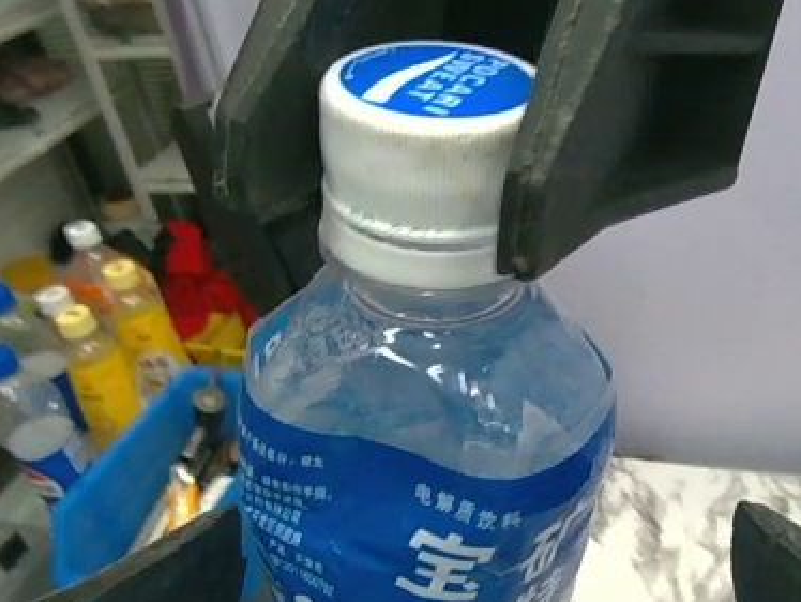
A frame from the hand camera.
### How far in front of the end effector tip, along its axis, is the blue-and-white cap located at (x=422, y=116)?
0.008 m.

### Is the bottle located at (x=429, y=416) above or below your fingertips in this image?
Above.

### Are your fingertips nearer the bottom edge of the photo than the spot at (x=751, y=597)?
No.

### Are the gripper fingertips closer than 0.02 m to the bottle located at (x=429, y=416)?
No.

